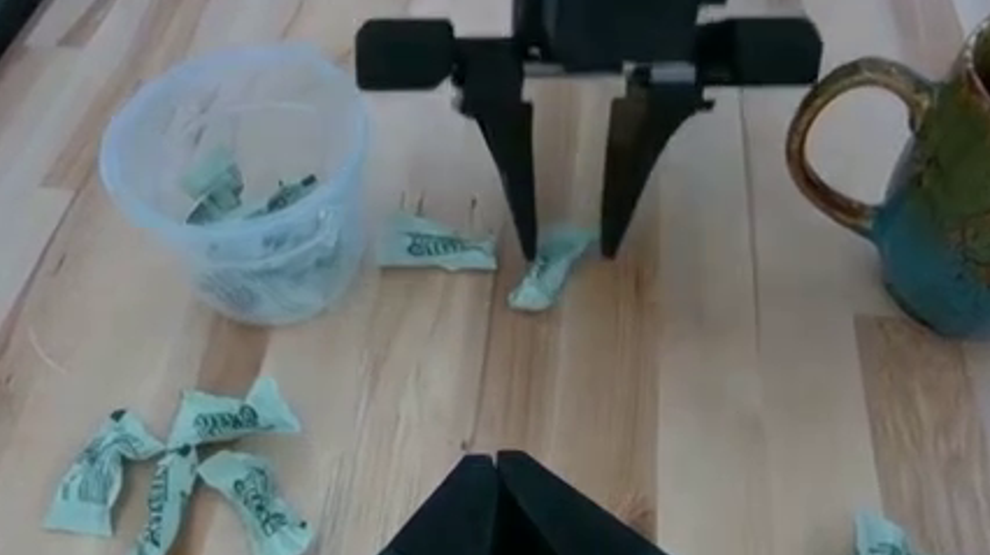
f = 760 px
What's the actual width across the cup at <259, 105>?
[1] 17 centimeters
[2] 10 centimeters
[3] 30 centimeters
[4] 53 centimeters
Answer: 2
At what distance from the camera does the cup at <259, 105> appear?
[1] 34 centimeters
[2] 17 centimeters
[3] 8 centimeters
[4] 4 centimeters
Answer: 1
